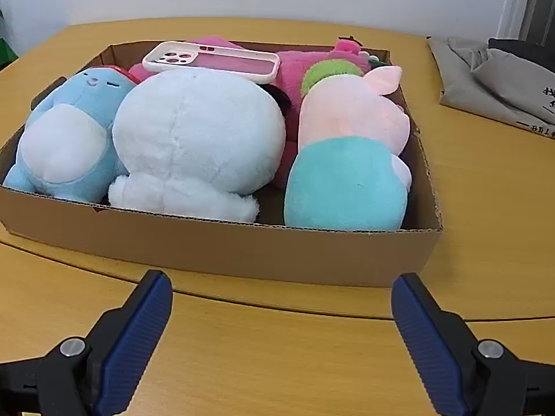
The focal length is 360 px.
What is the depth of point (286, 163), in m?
0.352
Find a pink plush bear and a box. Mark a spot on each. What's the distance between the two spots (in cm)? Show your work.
Pink plush bear: pixel (341, 105), depth: about 28.4 cm
Box: pixel (267, 248), depth: about 26.4 cm
Difference across the image: about 12.7 cm
Depth difference = 28.4 - 26.4 = 2.0 cm
Distance = sqrt(difference across the image^2 + depth difference^2) = sqrt(12.7^2 + 2.0^2) = 12.9 cm
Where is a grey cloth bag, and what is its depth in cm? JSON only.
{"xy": [492, 84], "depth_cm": 53.0}
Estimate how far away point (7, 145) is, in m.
0.313
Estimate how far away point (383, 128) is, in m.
0.280
